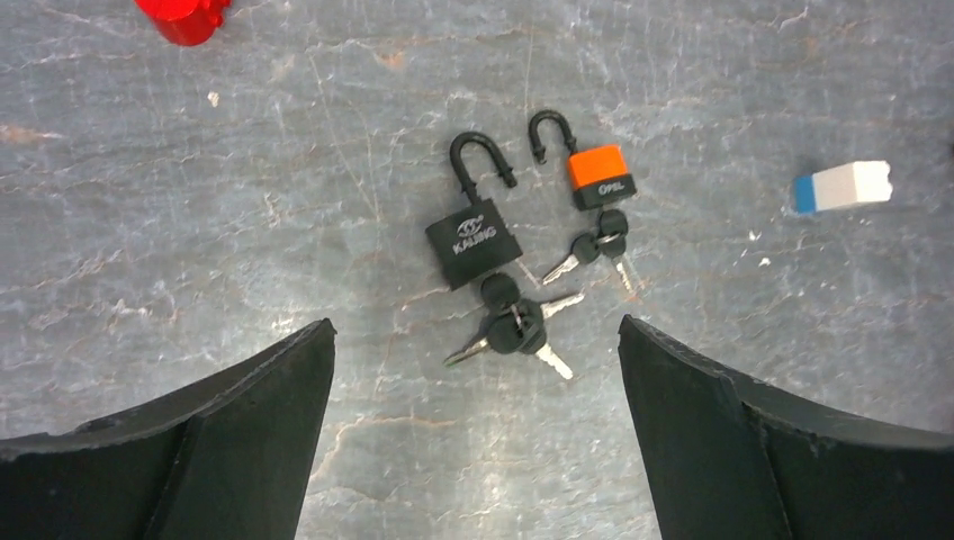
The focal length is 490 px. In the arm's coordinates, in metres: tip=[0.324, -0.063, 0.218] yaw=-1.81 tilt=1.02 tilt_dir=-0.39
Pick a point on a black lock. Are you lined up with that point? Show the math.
Black lock: pixel (471, 241)
Spot straight below the gripper: (415, 332)
Gap right in the picture: about 0.036 m
Gap up in the picture: about 0.061 m
Picture right, in the arm's axes = (cos(yaw), sin(yaw)) = (cos(-1.81), sin(-1.81)) = (-0.237, -0.972)
Picture up, in the arm's axes = (-sin(yaw), cos(yaw)) = (0.972, -0.237)
Move = gap right * picture right + gap up * picture up = 0.036 * (-0.237, -0.972) + 0.061 * (0.972, -0.237) = (0.051, -0.049) m
Goal = tip + move = (0.324, -0.063) + (0.051, -0.049) = (0.375, -0.112) m
Length of the move = sqrt(0.051^2 + (-0.049)^2) = 0.071 m
Lined up (within 0.02 m)? 0.071 >= 0.02, so no
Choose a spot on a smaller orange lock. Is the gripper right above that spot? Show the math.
Smaller orange lock: pixel (601, 179)
Spot straight below the gripper: (415, 332)
Gap right in the picture: about 0.134 m
Gap up in the picture: about 0.112 m
Picture right, in the arm's axes = (cos(yaw), sin(yaw)) = (cos(-1.81), sin(-1.81)) = (-0.237, -0.972)
Picture up, in the arm's axes = (-sin(yaw), cos(yaw)) = (0.972, -0.237)
Move = gap right * picture right + gap up * picture up = 0.134 * (-0.237, -0.972) + 0.112 * (0.972, -0.237) = (0.077, -0.157) m
Goal = tip + move = (0.324, -0.063) + (0.077, -0.157) = (0.401, -0.220) m
Length of the move = sqrt(0.077^2 + (-0.157)^2) = 0.175 m
Lined up (within 0.02 m)? 0.175 >= 0.02, so no
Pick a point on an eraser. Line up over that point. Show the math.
Eraser: pixel (849, 186)
Spot straight below the gripper: (415, 332)
Gap right in the picture: about 0.338 m
Gap up in the picture: about 0.112 m
Picture right, in the arm's axes = (cos(yaw), sin(yaw)) = (cos(-1.81), sin(-1.81)) = (-0.237, -0.972)
Picture up, in the arm's axes = (-sin(yaw), cos(yaw)) = (0.972, -0.237)
Move = gap right * picture right + gap up * picture up = 0.338 * (-0.237, -0.972) + 0.112 * (0.972, -0.237) = (0.029, -0.355) m
Goal = tip + move = (0.324, -0.063) + (0.029, -0.355) = (0.353, -0.418) m
Length of the move = sqrt(0.029^2 + (-0.355)^2) = 0.356 m
Lined up before the move (within 0.02 m)? 0.356 >= 0.02, so no
